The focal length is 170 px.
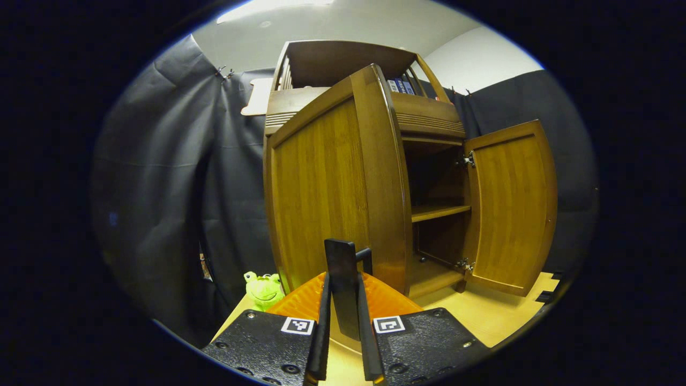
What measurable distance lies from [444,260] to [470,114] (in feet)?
3.874

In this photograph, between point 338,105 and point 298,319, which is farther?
point 338,105

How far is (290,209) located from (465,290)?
0.644 metres

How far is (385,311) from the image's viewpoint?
0.075 meters

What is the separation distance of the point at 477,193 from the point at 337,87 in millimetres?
439

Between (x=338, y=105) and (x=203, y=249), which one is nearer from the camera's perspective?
(x=338, y=105)

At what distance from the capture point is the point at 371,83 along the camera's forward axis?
138mm

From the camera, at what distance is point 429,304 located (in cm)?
38.6

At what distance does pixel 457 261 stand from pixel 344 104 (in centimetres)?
57.8

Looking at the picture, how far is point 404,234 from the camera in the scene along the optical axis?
0.133 metres

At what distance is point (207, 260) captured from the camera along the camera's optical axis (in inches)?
18.46

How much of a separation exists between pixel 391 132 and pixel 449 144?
1.222 ft

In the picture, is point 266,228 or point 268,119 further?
point 266,228

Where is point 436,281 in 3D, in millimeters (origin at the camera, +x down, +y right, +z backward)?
(300, 291, -408)

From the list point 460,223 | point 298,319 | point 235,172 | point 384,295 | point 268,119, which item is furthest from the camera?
point 235,172

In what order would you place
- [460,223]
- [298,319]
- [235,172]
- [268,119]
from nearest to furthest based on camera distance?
[298,319], [268,119], [460,223], [235,172]

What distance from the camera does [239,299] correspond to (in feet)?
1.676

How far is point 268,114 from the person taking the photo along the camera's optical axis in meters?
0.300

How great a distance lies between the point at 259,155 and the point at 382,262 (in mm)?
675

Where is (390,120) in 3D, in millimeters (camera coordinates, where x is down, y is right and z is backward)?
(-75, 43, -134)

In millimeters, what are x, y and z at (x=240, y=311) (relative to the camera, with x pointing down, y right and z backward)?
(451, -351, -381)

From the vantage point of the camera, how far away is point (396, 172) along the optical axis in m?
0.136

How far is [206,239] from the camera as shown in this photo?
0.482 meters
